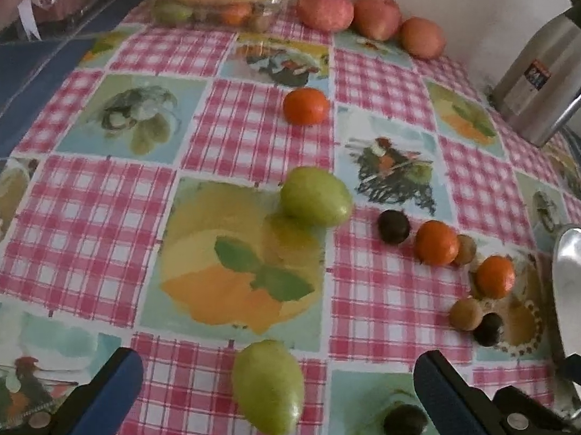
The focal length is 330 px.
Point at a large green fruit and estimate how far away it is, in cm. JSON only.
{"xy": [268, 382], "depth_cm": 15.0}
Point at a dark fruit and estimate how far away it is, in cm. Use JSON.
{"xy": [407, 420], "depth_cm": 16.3}
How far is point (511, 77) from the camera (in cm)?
33.7
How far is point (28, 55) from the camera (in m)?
0.273
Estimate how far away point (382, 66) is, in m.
0.343
